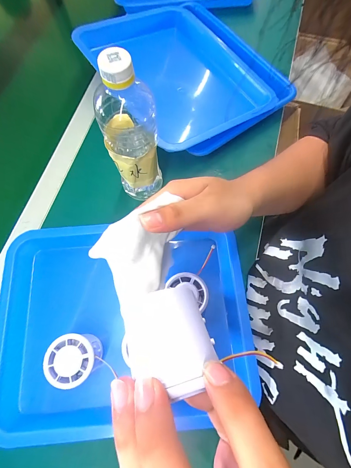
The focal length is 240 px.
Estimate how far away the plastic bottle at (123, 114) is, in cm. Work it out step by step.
Edges: (104, 49), (153, 194)
Physical span ≈ 19.2 cm
Apparent span = √((153 - 104)² + (194 - 49)²) = 153 px
Depth = focal length · physical span / apparent span = 240 · 19.2 / 153 = 30.1 cm
